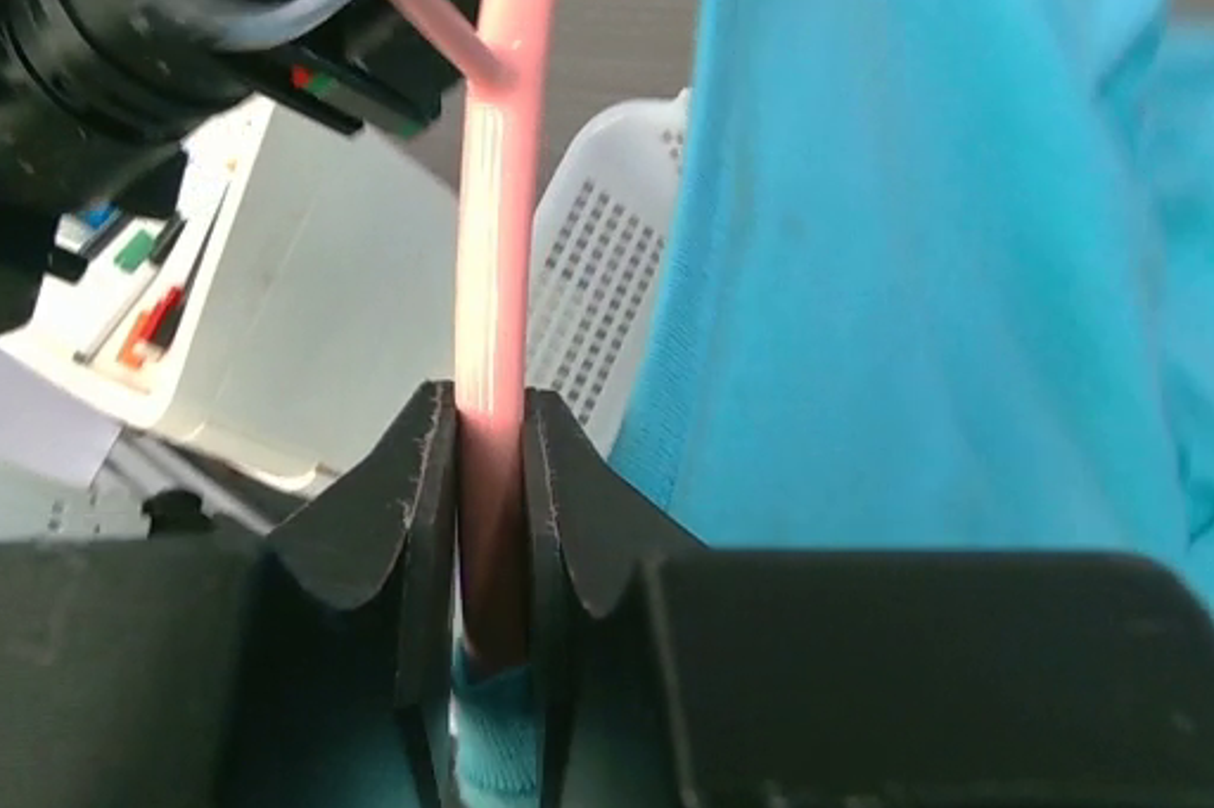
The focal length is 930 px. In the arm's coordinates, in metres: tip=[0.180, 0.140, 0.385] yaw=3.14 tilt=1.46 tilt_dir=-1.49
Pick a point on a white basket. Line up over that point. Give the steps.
White basket: pixel (605, 214)
Spot straight below the gripper: (999, 696)
Gap right in the picture: about -0.140 m
Gap up in the picture: about 0.279 m
Picture right, in the arm's axes = (cos(yaw), sin(yaw)) = (cos(3.14), sin(3.14)) = (-1.000, 0.002)
Picture up, in the arm's axes = (-sin(yaw), cos(yaw)) = (-0.002, -1.000)
Move = gap right * picture right + gap up * picture up = -0.140 * (-1.000, 0.002) + 0.279 * (-0.002, -1.000) = (0.139, -0.279) m
Target = tip + move = (0.180, 0.140) + (0.139, -0.279) = (0.319, -0.139) m
Length of the move = sqrt(0.139^2 + (-0.279)^2) = 0.312 m
Lined up already (within 0.02 m)? 0.312 >= 0.02, so no
